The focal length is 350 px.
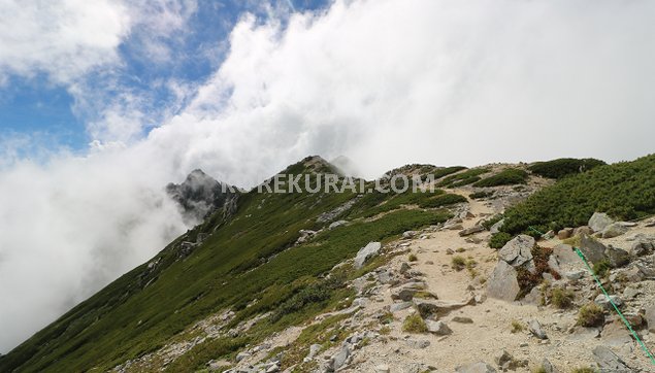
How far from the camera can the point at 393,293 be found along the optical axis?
18203mm

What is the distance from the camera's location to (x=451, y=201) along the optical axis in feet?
138

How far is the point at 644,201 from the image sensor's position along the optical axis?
17.8 metres

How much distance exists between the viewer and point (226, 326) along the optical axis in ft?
99.9

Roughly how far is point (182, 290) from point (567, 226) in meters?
73.3

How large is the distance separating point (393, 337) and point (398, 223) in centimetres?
2389

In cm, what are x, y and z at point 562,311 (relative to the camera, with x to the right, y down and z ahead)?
(847, 451, 1244)

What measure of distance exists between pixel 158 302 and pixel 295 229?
37587mm

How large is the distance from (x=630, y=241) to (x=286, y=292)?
75.4ft

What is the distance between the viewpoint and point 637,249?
42.5ft

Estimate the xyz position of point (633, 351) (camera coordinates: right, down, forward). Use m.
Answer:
(8.45, 4.57, 9.52)

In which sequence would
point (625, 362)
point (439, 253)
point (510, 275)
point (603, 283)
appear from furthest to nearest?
point (439, 253) > point (510, 275) > point (603, 283) > point (625, 362)

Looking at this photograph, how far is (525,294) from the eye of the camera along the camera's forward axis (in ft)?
47.4

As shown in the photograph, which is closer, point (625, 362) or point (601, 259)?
point (625, 362)

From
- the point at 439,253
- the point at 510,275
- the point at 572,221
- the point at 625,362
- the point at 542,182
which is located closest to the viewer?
the point at 625,362

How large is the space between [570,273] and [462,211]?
2182cm

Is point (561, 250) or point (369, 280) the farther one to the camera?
point (369, 280)

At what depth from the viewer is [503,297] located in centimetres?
1498

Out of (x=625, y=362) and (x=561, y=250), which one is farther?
(x=561, y=250)

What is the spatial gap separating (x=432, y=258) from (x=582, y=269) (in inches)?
398

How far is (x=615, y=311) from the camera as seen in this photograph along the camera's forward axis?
1102 cm

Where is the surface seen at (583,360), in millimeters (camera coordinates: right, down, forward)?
(7350, 4994, 9922)

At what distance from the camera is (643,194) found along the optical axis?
1844cm
